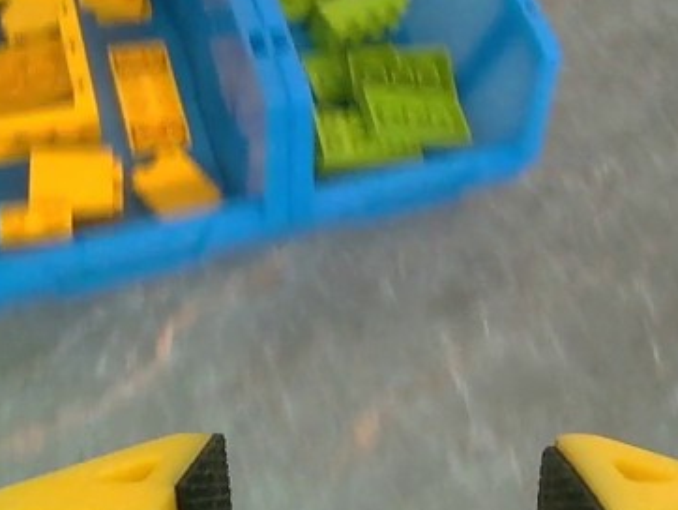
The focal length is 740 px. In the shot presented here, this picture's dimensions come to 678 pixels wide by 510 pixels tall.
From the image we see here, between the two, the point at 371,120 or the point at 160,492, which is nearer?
the point at 160,492

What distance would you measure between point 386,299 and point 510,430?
10.0 centimetres

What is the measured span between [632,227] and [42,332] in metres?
0.37

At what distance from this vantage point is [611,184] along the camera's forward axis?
495 mm

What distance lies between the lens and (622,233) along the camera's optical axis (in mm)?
483

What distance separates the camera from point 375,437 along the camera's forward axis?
39.6 cm

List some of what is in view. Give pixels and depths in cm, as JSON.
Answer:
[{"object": "blue bin", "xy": [103, 265], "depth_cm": 33.3}]

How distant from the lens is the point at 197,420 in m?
0.38

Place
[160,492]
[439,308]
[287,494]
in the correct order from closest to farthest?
[160,492], [287,494], [439,308]

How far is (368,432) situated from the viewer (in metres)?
0.40

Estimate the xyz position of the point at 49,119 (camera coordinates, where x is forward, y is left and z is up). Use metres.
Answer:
(0.373, 0.145, 0.069)

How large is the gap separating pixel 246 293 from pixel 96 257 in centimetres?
9.4

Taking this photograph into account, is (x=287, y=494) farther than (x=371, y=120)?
No

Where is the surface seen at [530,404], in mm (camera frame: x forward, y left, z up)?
(425, -110, -85)

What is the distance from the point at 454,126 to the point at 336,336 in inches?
5.44

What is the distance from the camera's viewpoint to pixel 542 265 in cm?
45.8

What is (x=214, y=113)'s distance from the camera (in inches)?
15.78

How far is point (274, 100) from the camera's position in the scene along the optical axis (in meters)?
0.32
